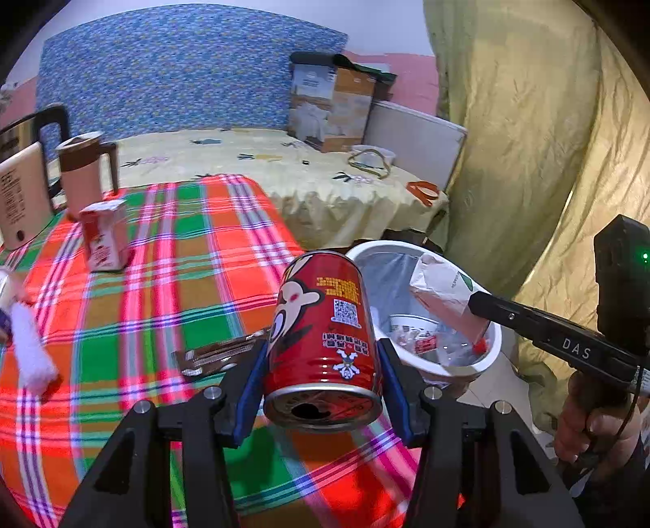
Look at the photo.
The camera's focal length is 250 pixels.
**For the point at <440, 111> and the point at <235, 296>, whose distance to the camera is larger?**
The point at <440, 111>

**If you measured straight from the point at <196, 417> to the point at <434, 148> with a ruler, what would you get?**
131.2cm

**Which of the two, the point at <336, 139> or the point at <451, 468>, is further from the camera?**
The point at <336, 139>

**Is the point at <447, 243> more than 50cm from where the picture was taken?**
Yes

